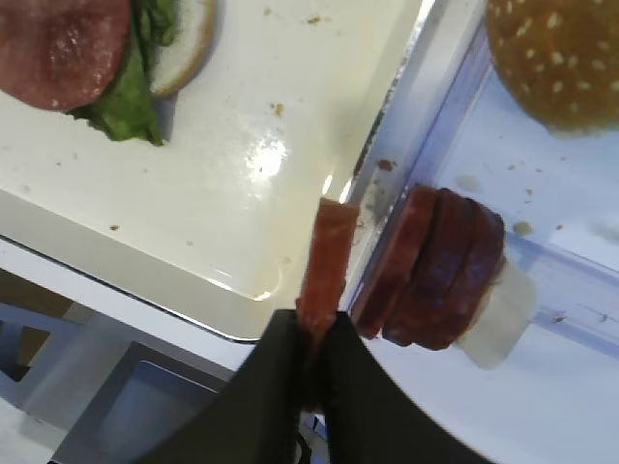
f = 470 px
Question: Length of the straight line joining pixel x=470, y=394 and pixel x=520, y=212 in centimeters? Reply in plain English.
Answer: The distance from pixel x=470, y=394 to pixel x=520, y=212 is 9.8 cm.

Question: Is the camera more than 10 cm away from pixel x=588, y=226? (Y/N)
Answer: Y

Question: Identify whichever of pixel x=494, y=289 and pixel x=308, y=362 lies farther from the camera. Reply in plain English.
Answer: Of pixel x=494, y=289 and pixel x=308, y=362, the one farther from the camera is pixel x=494, y=289.

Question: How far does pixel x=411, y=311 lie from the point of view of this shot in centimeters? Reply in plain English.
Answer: The distance from the camera to pixel x=411, y=311 is 16.4 cm.

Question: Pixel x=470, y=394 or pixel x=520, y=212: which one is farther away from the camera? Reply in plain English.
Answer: Comparing pixel x=520, y=212 and pixel x=470, y=394, the more distant object is pixel x=470, y=394.

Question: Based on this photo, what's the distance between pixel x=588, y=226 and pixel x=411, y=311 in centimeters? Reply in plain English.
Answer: Between pixel x=588, y=226 and pixel x=411, y=311, the distance is 9.7 cm.

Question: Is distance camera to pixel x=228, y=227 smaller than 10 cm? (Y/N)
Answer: N

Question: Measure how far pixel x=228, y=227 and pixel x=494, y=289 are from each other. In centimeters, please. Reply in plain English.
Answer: The direct distance between pixel x=228, y=227 and pixel x=494, y=289 works out to 12.7 cm.

